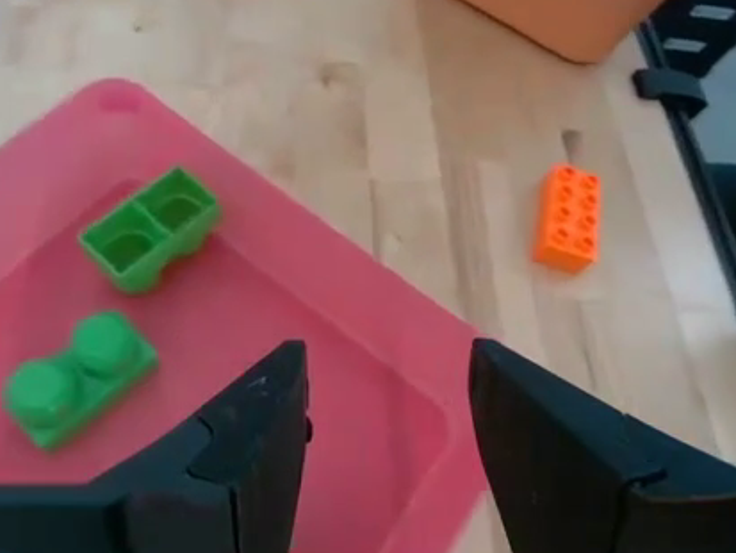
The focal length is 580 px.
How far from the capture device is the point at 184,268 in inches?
12.10

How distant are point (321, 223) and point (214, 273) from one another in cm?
8.3

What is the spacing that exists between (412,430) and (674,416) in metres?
0.15

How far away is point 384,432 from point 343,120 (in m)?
0.20

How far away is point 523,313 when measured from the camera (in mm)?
339

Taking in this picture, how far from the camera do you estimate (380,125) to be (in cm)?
38.0

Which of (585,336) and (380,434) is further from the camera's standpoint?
(585,336)

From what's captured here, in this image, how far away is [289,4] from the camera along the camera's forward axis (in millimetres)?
415

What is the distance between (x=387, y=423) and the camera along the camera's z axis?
29.3 cm

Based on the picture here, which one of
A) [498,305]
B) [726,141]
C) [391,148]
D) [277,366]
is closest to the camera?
[277,366]

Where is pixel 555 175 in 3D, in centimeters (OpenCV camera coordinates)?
(11.5, -6.2, 36.4)

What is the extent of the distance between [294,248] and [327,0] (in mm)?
234

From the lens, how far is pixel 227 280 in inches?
12.18

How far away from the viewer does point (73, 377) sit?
0.24m

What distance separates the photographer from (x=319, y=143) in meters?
0.36

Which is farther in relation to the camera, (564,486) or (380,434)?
(380,434)

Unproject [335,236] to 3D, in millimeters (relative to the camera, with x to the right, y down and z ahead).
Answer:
(-15, -18, 260)

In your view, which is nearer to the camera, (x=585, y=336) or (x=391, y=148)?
(x=585, y=336)

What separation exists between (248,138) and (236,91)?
0.04 m

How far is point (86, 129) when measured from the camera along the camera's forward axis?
27.9 cm

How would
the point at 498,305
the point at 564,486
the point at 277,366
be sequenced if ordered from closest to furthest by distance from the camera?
the point at 564,486 < the point at 277,366 < the point at 498,305

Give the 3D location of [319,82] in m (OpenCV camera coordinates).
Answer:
(-0.033, -0.130, 0.387)

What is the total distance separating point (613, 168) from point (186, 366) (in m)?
0.31
